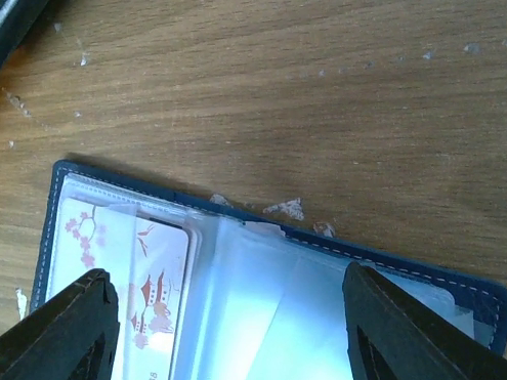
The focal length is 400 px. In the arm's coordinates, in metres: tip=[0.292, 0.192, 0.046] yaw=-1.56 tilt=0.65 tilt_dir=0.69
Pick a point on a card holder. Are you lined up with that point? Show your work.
Card holder: pixel (230, 295)
Where the gripper would land if lowered straight down: (264, 268)
Error right in the picture ≈ -0.012 m
Error up in the picture ≈ -0.010 m
Picture right, in the arm's axes = (cos(yaw), sin(yaw)) = (cos(-1.56), sin(-1.56)) = (0.011, -1.000)
Picture up, in the arm's axes = (-sin(yaw), cos(yaw)) = (1.000, 0.011)
Move = error right * picture right + error up * picture up = -0.012 * (0.011, -1.000) + (-0.010) * (1.000, 0.011) = (-0.010, 0.012) m
New position = tip + move = (0.292, 0.192) + (-0.010, 0.012) = (0.282, 0.204) m
Length of the move = sqrt((-0.010)^2 + 0.012^2) = 0.016 m
Lined up (within 0.02 m)? 0.016 < 0.02, so yes
